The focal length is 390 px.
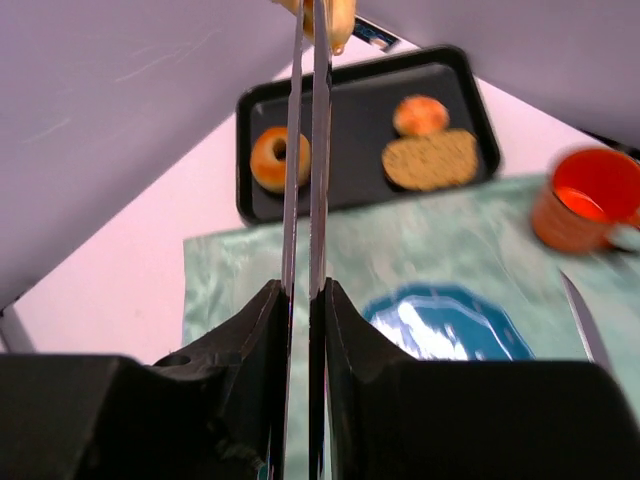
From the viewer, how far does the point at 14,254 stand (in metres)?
0.540

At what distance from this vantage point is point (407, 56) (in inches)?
22.25

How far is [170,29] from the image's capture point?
1.653 feet

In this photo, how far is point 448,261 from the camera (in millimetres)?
450

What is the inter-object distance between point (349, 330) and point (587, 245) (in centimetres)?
41.6

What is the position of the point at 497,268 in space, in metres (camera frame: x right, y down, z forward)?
(0.198, 0.025, 0.436)

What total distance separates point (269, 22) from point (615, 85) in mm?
470

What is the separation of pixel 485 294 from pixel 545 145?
0.215m

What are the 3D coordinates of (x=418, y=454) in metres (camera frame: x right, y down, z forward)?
(0.007, 0.016, 0.029)

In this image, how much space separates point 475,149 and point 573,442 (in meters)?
0.517

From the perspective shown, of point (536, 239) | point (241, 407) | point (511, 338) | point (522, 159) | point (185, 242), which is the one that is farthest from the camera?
point (185, 242)

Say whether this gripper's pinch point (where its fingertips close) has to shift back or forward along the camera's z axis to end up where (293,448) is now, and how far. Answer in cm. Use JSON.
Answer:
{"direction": "forward", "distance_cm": 25.7}

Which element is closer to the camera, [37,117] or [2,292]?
[37,117]

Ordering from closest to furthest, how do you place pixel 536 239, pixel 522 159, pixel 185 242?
pixel 536 239 < pixel 522 159 < pixel 185 242

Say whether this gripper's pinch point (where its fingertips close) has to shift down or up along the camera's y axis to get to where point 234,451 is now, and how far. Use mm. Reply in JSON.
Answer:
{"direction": "down", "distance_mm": 19}

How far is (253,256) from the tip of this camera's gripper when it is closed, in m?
0.360

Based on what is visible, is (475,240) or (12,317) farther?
(12,317)

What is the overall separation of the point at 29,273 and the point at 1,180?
15.5 centimetres

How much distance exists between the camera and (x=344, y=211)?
0.498m

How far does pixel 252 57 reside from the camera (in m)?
0.608

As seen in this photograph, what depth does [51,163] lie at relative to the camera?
50.5cm

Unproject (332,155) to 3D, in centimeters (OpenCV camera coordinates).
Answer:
(1.7, -12.5, 54.1)

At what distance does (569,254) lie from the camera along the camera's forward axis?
1.400ft

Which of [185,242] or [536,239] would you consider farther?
[185,242]

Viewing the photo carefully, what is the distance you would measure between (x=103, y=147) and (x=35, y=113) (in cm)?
8.9

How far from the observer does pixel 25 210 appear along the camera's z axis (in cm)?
51.7

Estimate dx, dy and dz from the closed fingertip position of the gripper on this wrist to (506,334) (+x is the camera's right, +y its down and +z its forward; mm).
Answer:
(198, 74, 251)
